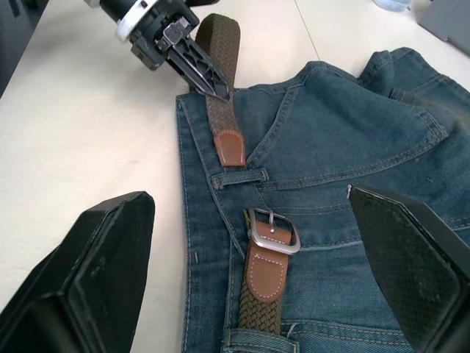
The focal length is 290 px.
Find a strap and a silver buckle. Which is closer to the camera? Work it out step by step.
Strap: at (217, 37), depth ≈ 29.8 cm
Silver buckle: at (260, 240), depth ≈ 22.3 cm
Compare the depths: 22.3 < 29.8
Closer to the camera: silver buckle
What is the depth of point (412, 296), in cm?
6.8
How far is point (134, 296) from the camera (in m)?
0.08
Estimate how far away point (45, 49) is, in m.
0.37
